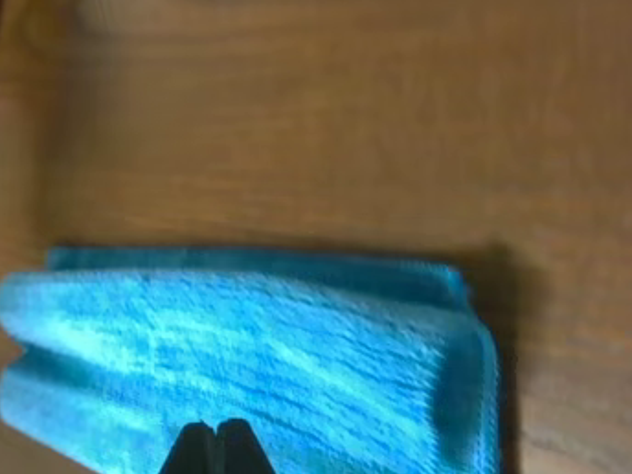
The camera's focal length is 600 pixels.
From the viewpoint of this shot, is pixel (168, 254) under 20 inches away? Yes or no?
Yes.
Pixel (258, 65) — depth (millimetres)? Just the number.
272
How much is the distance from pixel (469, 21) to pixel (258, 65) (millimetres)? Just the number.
97
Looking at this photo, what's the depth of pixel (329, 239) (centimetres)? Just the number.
23.9
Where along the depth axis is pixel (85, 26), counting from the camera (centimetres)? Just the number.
37.1
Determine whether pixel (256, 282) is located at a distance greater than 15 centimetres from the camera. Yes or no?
Yes.
